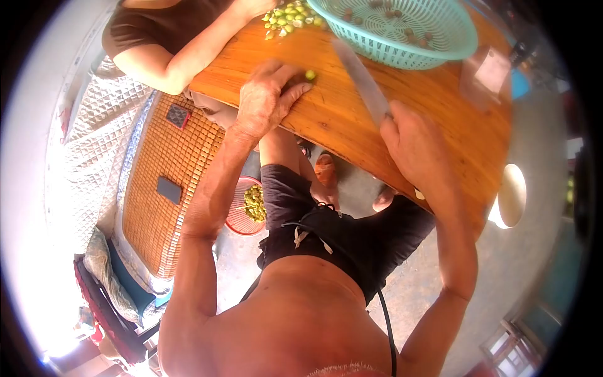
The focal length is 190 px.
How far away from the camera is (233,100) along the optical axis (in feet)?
1.047

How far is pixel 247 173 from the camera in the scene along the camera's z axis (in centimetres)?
105.2

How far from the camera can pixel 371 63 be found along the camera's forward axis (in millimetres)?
252

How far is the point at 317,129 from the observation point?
0.933 feet

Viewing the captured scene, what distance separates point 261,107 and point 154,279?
1.053m

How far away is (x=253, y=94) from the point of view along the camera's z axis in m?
0.242

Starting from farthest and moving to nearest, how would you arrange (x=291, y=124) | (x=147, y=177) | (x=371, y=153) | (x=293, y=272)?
(x=147, y=177) → (x=293, y=272) → (x=291, y=124) → (x=371, y=153)

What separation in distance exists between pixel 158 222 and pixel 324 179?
79.5 cm

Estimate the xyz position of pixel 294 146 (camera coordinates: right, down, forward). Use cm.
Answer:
(-0.1, -14.8, 57.7)

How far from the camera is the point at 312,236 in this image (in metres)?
0.472

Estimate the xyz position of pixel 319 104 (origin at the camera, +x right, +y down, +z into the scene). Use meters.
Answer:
(0.041, -0.144, 0.280)

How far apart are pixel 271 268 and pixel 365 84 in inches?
16.09

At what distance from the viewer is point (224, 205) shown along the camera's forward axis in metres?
0.321

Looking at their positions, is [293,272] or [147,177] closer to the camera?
[293,272]

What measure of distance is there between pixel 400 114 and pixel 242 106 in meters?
0.220

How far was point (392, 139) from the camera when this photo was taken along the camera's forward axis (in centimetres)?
20.3

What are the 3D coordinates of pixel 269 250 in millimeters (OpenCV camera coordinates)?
(-70, 154, 517)

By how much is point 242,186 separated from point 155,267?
25.40 inches

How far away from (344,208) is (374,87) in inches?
28.70

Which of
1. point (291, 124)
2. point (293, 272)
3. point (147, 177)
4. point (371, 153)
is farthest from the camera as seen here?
point (147, 177)

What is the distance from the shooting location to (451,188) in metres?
0.166

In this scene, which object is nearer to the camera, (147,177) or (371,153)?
(371,153)
